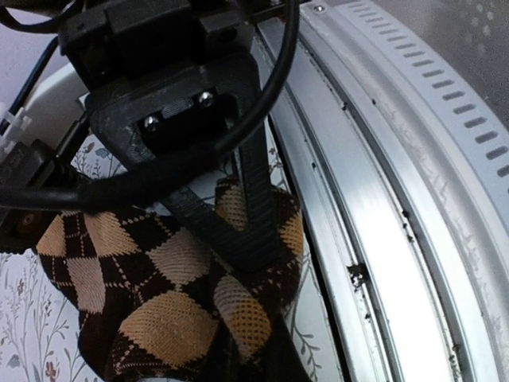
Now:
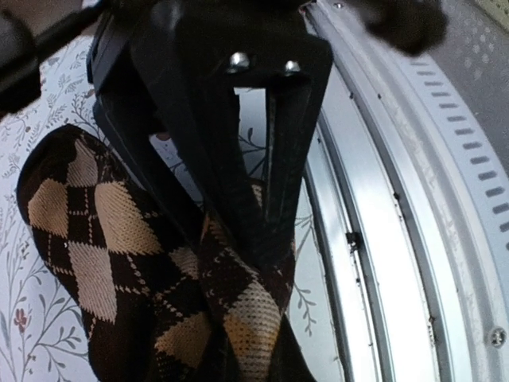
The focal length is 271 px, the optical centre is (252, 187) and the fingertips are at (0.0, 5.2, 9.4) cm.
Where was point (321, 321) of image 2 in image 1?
[327, 366]
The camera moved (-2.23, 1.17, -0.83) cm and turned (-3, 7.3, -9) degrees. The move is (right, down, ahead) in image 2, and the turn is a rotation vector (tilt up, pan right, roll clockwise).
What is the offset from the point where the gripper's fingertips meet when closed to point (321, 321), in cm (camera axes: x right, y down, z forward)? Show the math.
Same point in image 1: (327, 366)
Lens distortion: noticeable, but triangulation still works here
Without the rotation = (327, 366) rotated by (3, -7.3, 9) degrees = (263, 349)
Parallax in x = 263 − 321 = -58 px
Pixels from centre = 263 − 252 = 11 px
Depth = (focal length × move right − pixels from centre × move ahead) ÷ parallax = (271 × (-2.23) − 11 × (-0.83)) ÷ (-58) = (-604.33 − (-9.13)) ÷ (-58) = -595.2 ÷ (-58) = 10.3 cm
Right of the camera ≈ 2.9 cm
Down from the camera ≈ 5.7 cm
Offset = (right, down, depth) − fingertips = (2.9, 5.7, 10.3) − (0.0, 5.2, 9.4) = (2.9, 0.5, 0.9) cm
Would the fingertips close on that exact spot? maybe
